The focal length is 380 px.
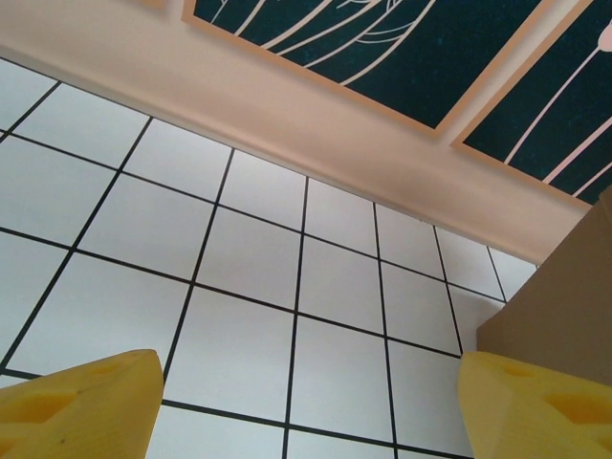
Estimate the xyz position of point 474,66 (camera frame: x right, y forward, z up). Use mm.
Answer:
(187, 411, 181)

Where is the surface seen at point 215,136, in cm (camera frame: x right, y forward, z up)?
(-10.9, 46.6, 11.8)

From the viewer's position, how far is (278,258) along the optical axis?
0.391m

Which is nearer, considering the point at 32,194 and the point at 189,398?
the point at 189,398

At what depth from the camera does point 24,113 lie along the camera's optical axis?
36.8cm

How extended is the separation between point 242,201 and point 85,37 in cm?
25.3

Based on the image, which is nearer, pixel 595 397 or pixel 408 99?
pixel 595 397

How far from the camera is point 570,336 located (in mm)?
288

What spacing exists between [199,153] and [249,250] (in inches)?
5.40

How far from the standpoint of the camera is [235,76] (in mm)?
438

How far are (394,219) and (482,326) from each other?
17.1 centimetres

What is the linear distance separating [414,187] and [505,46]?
20.4 centimetres

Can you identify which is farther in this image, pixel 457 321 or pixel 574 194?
pixel 574 194

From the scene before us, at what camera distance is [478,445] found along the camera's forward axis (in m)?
0.075

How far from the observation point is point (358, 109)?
458mm

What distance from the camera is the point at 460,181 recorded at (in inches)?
20.73

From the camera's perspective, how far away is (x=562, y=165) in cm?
49.8

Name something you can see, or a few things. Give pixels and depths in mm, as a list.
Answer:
- box [564, 296]: 304 mm
